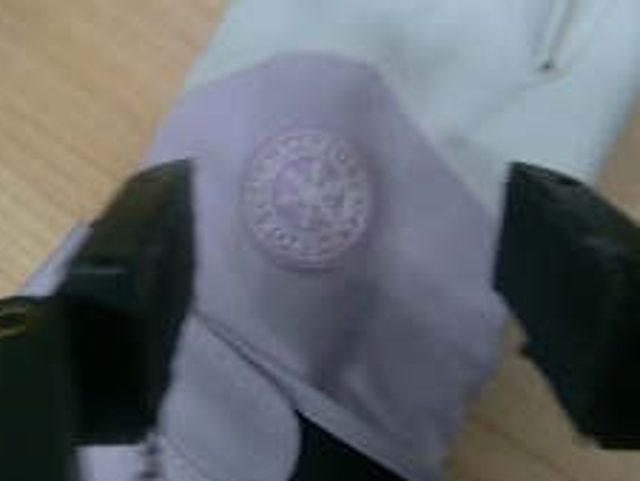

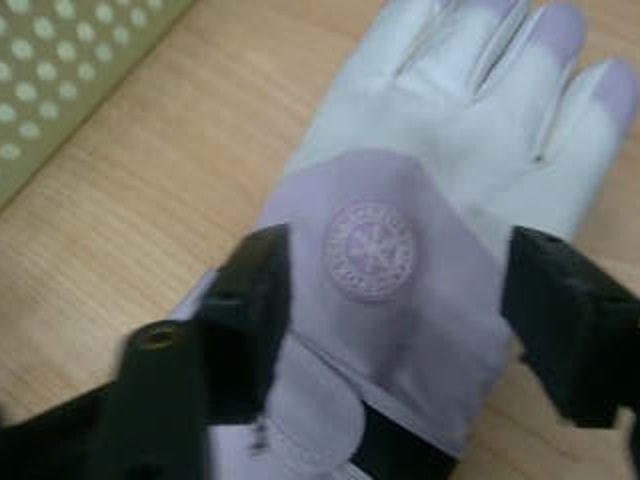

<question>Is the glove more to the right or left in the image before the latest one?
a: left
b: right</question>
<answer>b</answer>
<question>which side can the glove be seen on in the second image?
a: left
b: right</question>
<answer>b</answer>
